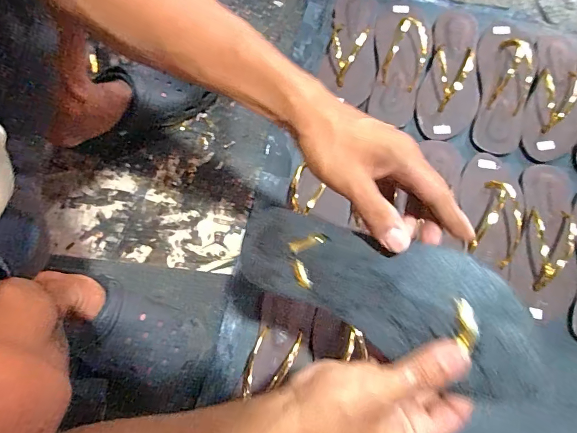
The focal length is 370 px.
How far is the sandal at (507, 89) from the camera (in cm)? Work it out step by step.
Opposite edges: (509, 24), (497, 155)
True size ≈ 20.7 cm
Size in the image = √((509 - 497)² + (155 - 24)²) = 132 px
Depth = focal length · true size / size in the image = 370 · 20.7 / 132 = 58.0 cm
